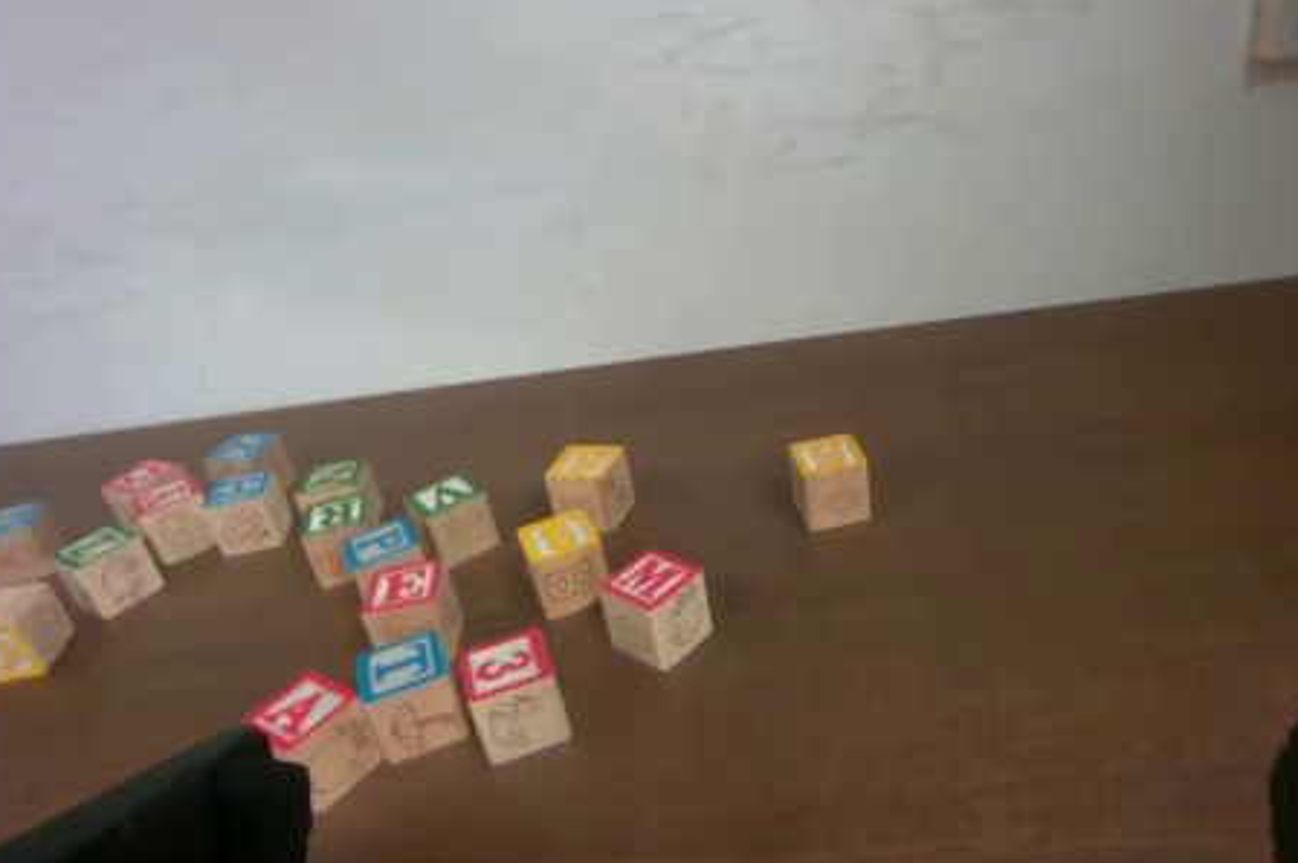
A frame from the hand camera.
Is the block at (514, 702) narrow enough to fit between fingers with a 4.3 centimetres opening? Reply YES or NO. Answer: YES
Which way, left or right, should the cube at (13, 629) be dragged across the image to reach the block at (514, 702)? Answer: Right
